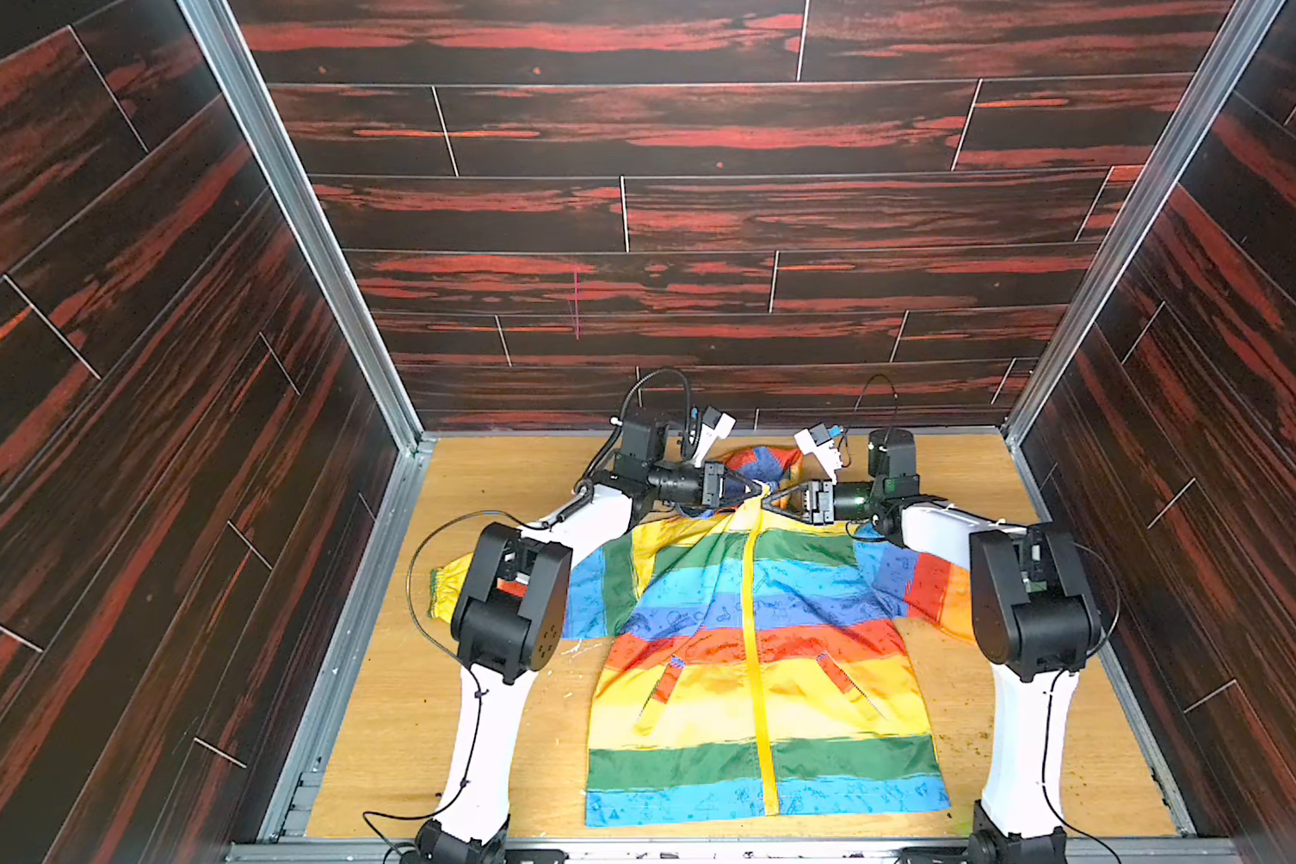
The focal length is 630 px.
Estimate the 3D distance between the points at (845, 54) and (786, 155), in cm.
12.7
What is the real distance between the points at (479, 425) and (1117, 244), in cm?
110.8
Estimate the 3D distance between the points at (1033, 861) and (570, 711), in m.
0.577
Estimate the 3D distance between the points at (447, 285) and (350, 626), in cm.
56.9
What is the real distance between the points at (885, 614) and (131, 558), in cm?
93.4
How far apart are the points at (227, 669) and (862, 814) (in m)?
0.811
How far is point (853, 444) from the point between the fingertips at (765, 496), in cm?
14.5
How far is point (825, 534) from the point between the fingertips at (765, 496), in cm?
16.4
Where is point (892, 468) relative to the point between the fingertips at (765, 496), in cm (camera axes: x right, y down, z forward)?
16.1, -3.7, -7.2
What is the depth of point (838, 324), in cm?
106.1
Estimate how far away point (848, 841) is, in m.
0.798
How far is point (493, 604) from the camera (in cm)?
61.0
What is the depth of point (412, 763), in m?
0.847
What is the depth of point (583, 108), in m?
0.802
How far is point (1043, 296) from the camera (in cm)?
102.8
